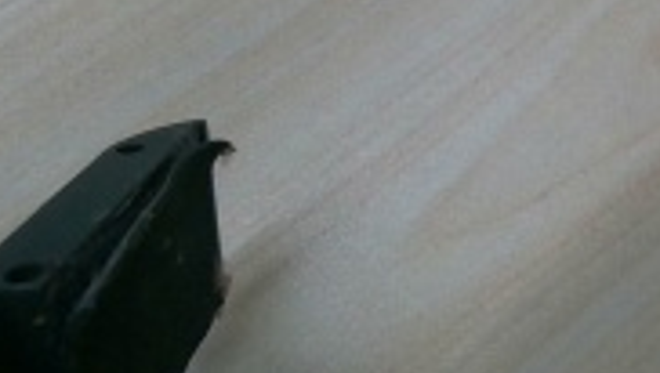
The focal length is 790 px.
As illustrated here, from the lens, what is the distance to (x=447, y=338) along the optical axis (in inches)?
4.50

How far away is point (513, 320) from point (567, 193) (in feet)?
0.071

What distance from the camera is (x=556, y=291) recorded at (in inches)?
4.54

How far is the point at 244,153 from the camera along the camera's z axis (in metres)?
0.126

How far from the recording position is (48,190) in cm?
12.5

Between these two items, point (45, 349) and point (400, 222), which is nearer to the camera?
point (45, 349)

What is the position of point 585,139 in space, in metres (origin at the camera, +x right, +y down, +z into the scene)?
(0.041, -0.007, 0.123)

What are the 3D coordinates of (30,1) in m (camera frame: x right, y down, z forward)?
(-0.049, -0.031, 0.137)

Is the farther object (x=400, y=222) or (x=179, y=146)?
(x=400, y=222)

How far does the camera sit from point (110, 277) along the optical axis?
7.2 cm

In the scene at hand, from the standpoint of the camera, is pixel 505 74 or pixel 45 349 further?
pixel 505 74

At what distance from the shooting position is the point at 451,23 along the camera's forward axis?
13.1 cm

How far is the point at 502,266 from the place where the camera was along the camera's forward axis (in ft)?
0.384

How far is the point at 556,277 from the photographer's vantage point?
0.116 meters

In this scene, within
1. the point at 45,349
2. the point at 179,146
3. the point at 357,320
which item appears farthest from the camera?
the point at 357,320

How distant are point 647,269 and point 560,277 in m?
0.014

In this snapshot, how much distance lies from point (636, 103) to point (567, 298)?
1.39 inches

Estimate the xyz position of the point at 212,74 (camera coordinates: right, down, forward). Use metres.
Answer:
(-0.019, -0.018, 0.131)

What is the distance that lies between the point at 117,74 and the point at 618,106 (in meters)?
0.081

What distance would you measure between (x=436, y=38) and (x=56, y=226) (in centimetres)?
7.6

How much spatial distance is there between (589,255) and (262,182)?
0.051 meters

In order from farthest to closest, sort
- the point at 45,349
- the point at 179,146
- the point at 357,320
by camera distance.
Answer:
the point at 357,320, the point at 179,146, the point at 45,349

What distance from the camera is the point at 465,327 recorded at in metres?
0.115
